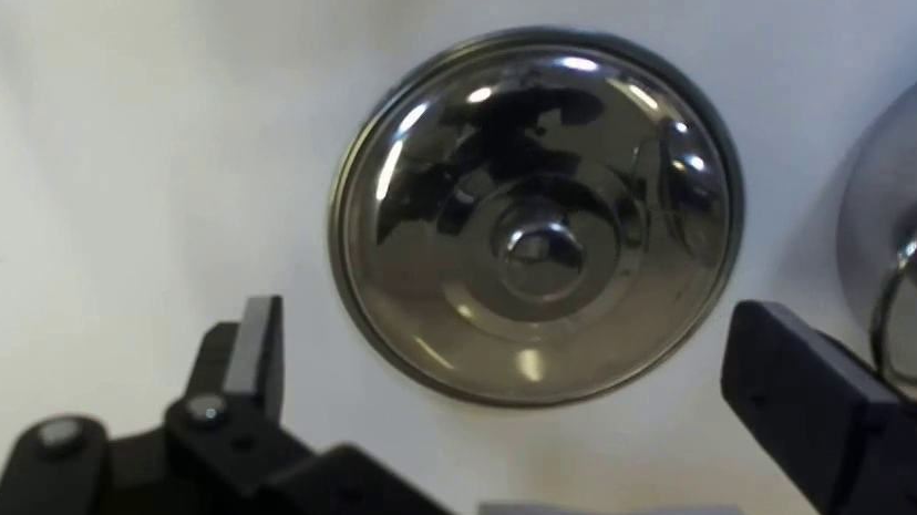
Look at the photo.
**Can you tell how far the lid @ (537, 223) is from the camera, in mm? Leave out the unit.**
182

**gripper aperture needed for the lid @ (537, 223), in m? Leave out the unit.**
0.093

